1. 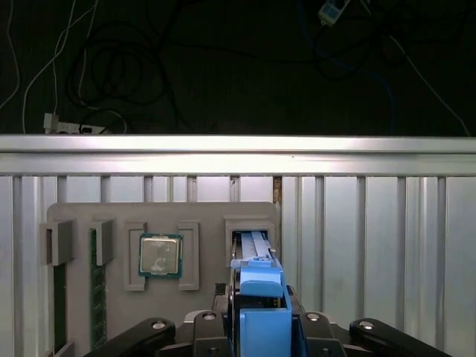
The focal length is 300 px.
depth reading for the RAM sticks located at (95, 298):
9.6 in
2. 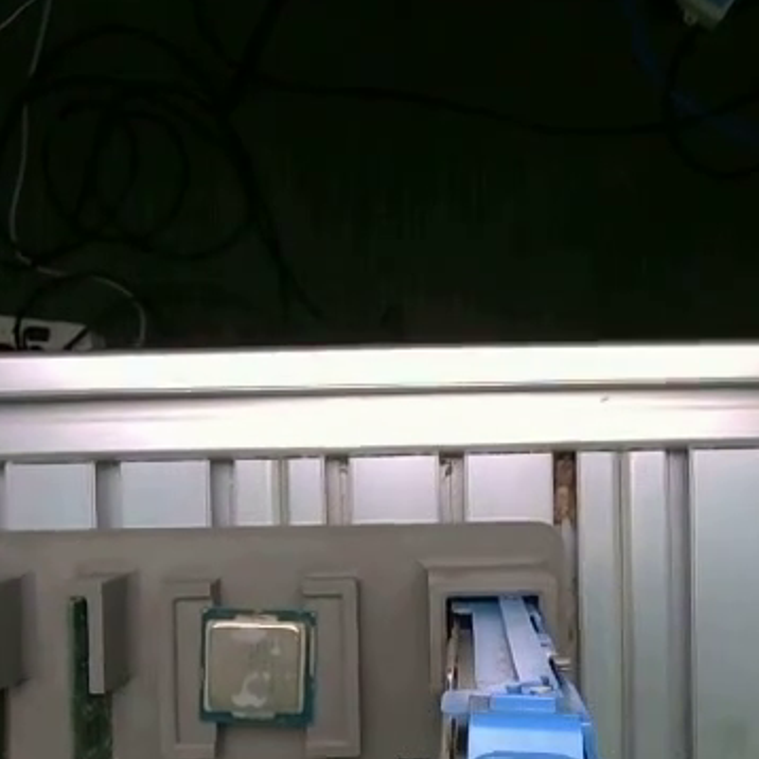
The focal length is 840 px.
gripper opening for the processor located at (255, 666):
1.4 in
